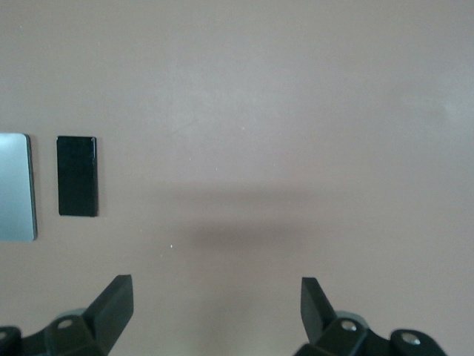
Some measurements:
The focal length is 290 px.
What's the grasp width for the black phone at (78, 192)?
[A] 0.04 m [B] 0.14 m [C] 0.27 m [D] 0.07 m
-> [D] 0.07 m
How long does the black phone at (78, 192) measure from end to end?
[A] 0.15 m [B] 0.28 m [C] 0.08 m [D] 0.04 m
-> [A] 0.15 m
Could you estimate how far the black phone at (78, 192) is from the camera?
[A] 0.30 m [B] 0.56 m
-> [B] 0.56 m
